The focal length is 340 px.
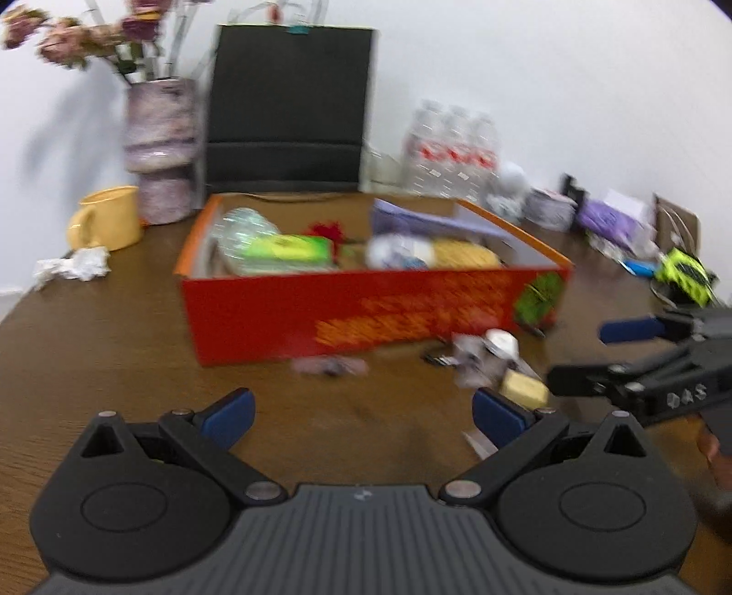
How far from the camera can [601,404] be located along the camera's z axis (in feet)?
0.722

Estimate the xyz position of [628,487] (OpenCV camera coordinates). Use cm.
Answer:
(5.4, 3.7, 4.7)

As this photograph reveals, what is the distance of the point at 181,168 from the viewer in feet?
1.511

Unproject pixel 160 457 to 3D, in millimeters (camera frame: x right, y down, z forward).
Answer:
(-60, 44, 80)

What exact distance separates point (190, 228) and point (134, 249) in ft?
0.326

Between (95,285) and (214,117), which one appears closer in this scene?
(95,285)

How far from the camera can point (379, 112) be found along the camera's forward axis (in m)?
0.581

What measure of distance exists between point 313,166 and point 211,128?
0.569ft

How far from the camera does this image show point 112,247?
1.245 feet

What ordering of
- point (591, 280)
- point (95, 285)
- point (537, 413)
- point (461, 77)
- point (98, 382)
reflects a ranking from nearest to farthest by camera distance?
1. point (537, 413)
2. point (98, 382)
3. point (95, 285)
4. point (591, 280)
5. point (461, 77)

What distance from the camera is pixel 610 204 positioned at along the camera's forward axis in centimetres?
60.2

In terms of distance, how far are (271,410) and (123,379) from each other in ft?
0.384

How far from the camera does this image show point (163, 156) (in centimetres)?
41.7

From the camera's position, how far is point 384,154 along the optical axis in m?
0.623

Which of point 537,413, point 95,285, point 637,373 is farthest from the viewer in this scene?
point 95,285

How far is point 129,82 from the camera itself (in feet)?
1.128

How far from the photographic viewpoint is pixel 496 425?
11.5cm

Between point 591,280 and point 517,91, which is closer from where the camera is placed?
point 591,280

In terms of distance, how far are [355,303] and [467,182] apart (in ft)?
1.773

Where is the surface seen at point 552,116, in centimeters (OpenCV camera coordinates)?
(45.7, -46.5, 64.4)

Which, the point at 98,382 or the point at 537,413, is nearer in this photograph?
the point at 537,413

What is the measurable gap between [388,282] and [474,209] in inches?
10.55

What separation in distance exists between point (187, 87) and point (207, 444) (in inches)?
21.20
